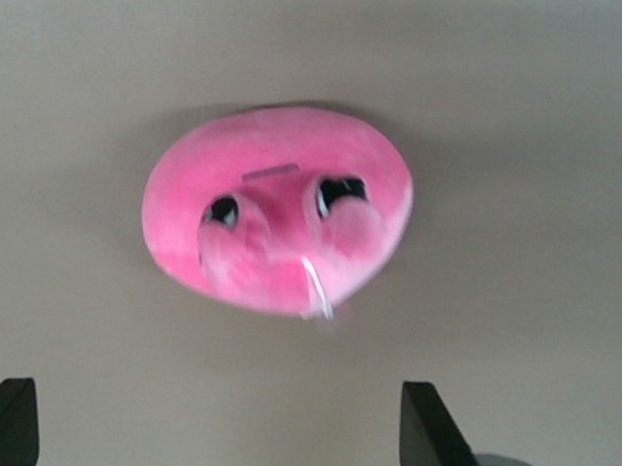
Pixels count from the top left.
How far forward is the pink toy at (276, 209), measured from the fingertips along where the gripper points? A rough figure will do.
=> Still 0.20 m.
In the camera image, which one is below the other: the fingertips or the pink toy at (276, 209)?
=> The fingertips appear below the pink toy at (276, 209) in the camera image.
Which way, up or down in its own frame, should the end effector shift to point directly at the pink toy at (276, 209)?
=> It's up.
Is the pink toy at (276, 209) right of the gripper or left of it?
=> Should be right.
